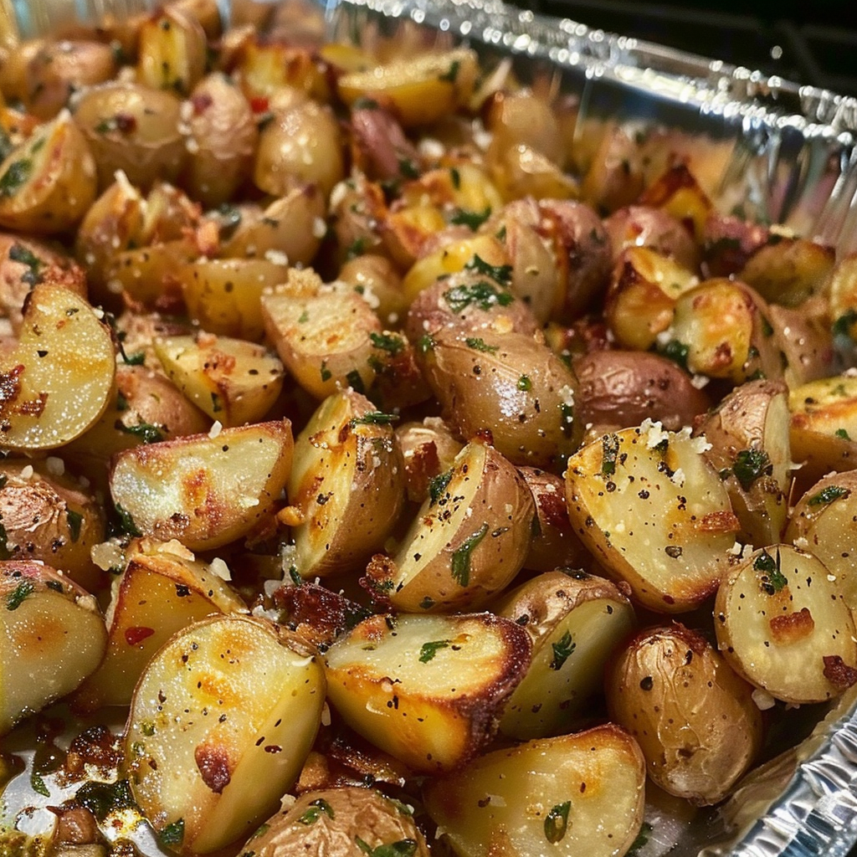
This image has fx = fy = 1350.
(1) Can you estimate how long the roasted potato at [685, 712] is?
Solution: The estimate for the length of the roasted potato at [685, 712] is 36 millimetres.
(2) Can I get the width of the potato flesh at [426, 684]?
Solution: The potato flesh at [426, 684] measures 30 millimetres across.
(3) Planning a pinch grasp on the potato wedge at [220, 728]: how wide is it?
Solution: The width across the potato wedge at [220, 728] works out to 35 millimetres.
